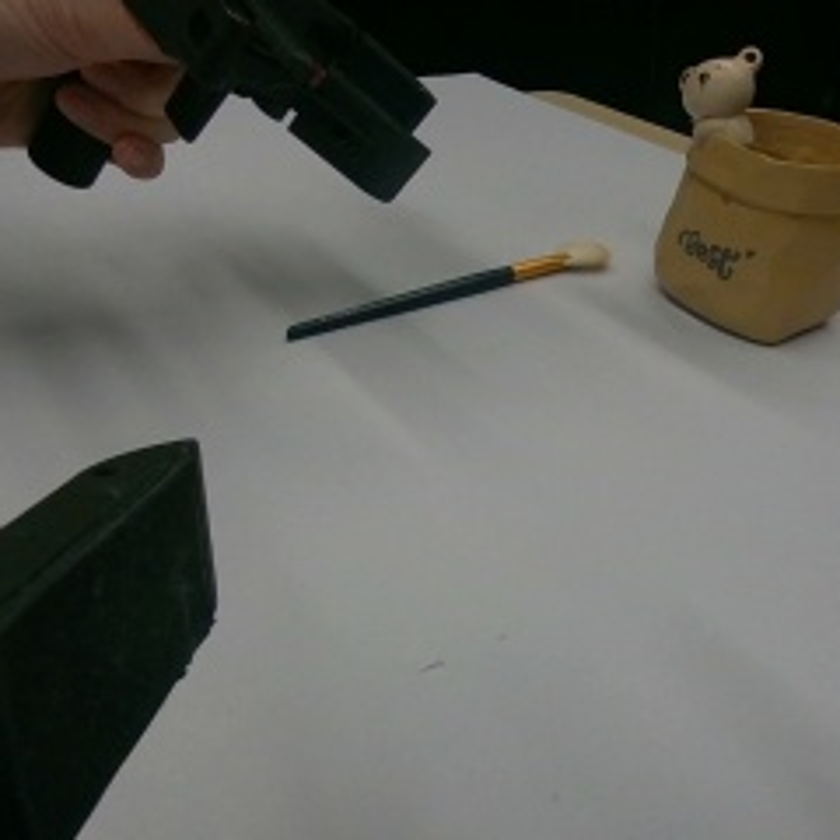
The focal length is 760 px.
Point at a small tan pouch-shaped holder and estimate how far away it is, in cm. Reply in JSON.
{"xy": [775, 201], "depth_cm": 28.7}
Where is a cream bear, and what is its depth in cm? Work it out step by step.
Position in the image: (719, 82)
Edges: (680, 94), (754, 94)
Apparent span = 754 - 680 = 74 px
Actual span: about 2.8 cm
Distance = focal length * actual span / apparent span = 760 * 2.8 / 74 = 28.8 cm
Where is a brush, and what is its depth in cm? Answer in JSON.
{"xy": [582, 253], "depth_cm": 36.8}
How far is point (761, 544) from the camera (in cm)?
22.3
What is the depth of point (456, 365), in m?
0.292
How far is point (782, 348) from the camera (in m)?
0.320
